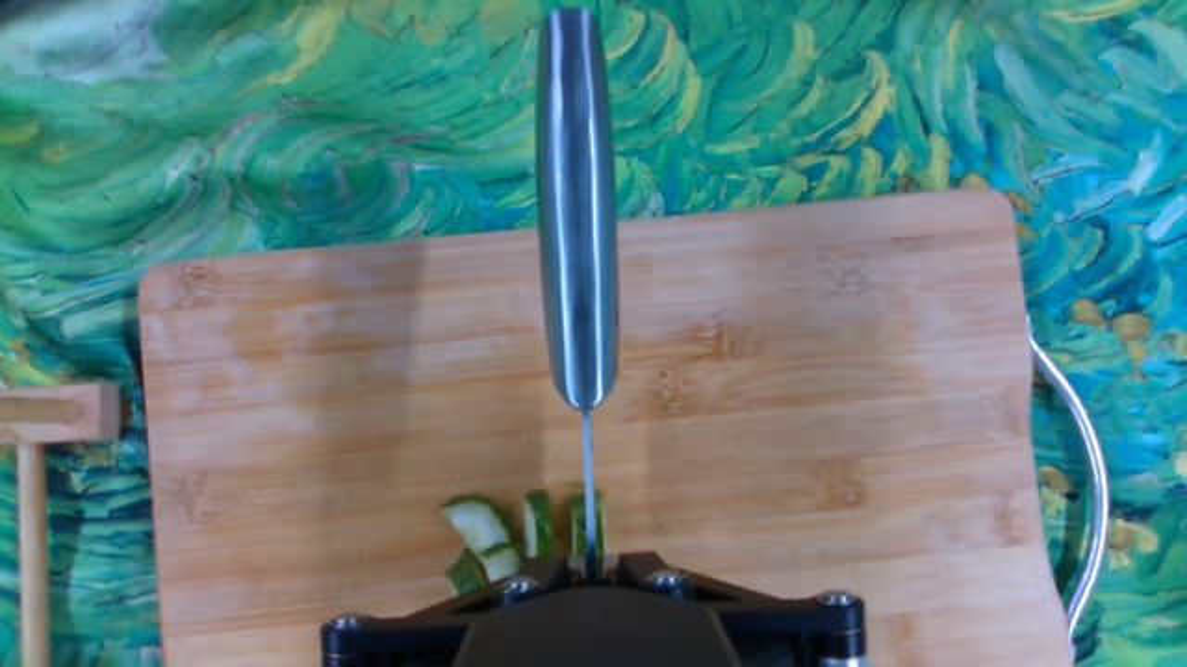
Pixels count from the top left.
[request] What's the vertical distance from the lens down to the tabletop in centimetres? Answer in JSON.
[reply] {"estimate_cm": 34}
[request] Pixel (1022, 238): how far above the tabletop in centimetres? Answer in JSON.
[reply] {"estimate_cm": 0}
